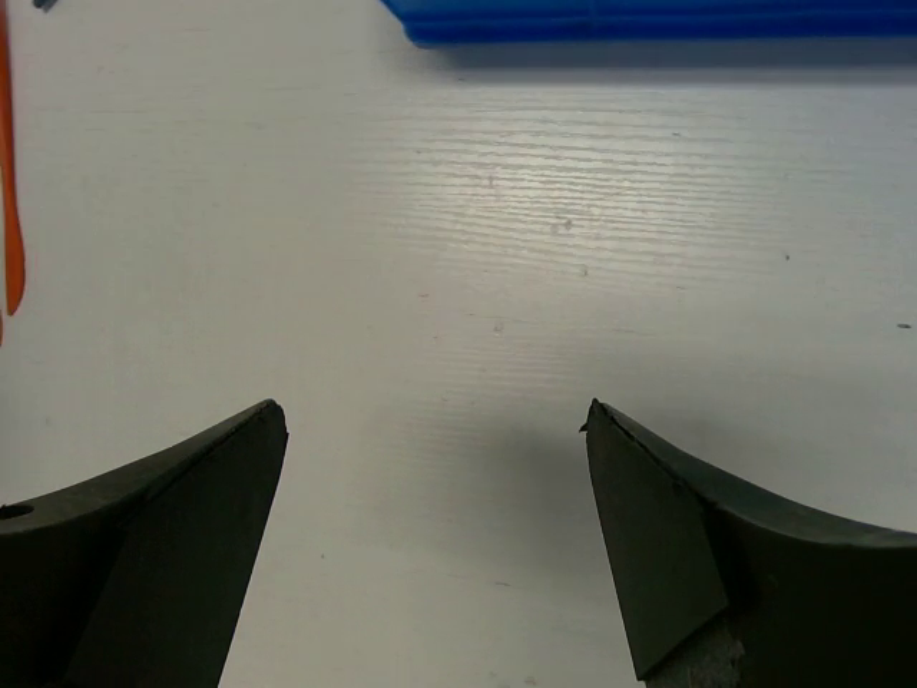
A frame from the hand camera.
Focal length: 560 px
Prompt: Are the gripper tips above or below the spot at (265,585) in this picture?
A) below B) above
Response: B

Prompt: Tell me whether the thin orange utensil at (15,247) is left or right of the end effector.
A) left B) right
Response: A

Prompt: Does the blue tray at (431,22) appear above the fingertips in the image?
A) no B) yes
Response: B

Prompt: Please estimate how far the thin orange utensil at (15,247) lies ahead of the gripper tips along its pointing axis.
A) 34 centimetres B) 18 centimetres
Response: B

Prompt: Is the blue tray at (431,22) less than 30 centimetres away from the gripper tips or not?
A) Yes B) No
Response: A

